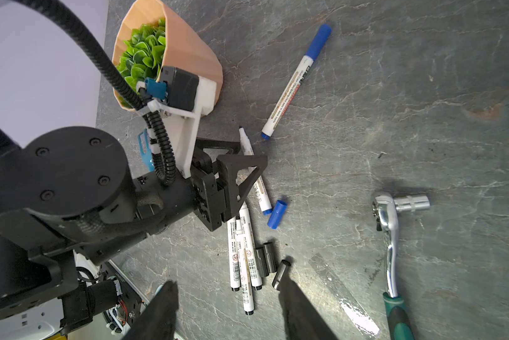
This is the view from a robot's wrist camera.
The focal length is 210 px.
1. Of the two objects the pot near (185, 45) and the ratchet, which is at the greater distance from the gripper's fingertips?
the pot
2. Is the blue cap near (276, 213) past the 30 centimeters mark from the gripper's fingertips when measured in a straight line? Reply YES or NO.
NO
